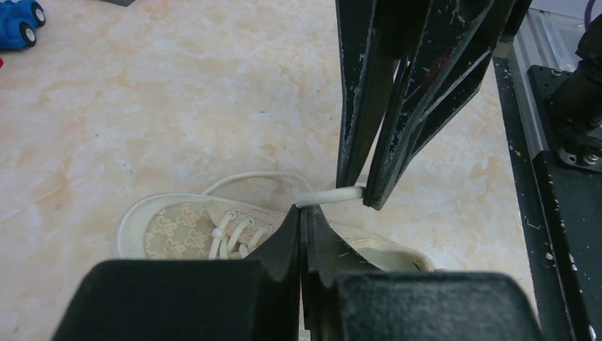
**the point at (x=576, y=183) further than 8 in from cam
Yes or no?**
Yes

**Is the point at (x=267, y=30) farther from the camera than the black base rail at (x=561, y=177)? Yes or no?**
Yes

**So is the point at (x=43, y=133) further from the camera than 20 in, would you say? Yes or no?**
No

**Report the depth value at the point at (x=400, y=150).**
Roughly 4.6 in.

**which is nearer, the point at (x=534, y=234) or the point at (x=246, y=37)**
The point at (x=534, y=234) is closer.

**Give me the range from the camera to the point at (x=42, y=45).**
15.9 in from the camera.

